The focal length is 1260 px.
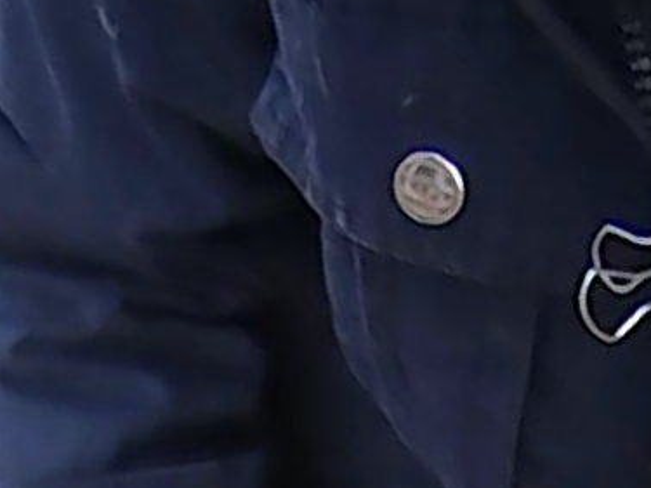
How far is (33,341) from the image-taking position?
385 millimetres

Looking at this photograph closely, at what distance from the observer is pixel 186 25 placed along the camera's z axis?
29.9 cm

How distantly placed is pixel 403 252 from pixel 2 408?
0.635 ft

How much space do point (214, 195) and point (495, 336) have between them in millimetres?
97

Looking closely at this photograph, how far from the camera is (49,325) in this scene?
384 mm

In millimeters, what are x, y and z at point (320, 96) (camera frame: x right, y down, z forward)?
(-1, -30, 257)

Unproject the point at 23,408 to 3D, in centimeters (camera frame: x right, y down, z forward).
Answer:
(-9.6, 5.2, 39.8)

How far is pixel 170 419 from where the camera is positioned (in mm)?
385

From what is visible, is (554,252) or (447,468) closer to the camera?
(554,252)

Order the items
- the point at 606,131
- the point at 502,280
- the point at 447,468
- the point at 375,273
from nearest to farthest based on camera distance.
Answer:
the point at 606,131 < the point at 502,280 < the point at 375,273 < the point at 447,468

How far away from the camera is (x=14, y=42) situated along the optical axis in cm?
35.4

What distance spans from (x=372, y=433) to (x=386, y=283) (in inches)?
7.97

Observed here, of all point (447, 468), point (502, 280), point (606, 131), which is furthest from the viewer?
point (447, 468)

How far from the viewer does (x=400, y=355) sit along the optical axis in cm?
30.9

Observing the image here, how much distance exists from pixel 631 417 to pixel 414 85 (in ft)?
0.317

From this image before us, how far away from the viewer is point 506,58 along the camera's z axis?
238 mm

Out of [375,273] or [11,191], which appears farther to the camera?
[11,191]

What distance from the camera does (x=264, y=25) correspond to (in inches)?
11.61

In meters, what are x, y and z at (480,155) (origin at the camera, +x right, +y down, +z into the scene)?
(0.030, -0.017, 0.248)

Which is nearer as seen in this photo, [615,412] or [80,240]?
[615,412]

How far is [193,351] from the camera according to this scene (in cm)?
40.1

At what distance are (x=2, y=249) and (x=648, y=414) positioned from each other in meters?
0.200

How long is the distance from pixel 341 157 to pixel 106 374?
0.504 ft
